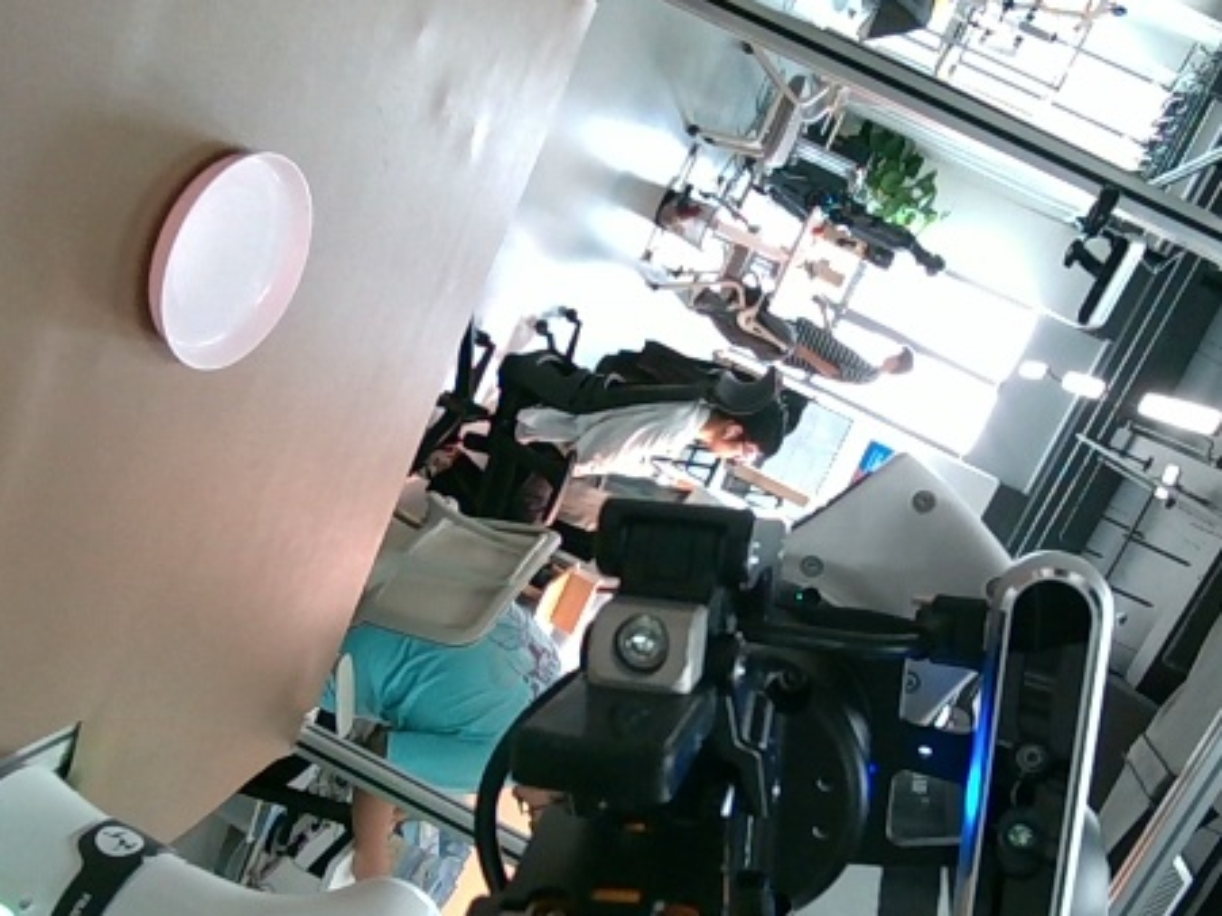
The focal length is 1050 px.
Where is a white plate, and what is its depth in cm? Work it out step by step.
Location: (234, 237)
Endpoints: (193, 367), (264, 153)
Size in the image = √((264 − 193)² + (367 − 153)²) = 225 px
Actual size ≈ 18.2 cm
Distance = focal length × actual size ÷ size in the image = 1050 × 18.2 ÷ 225 = 84.9 cm
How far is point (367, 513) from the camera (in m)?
1.45
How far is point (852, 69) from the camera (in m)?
1.30
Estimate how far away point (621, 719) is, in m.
0.17
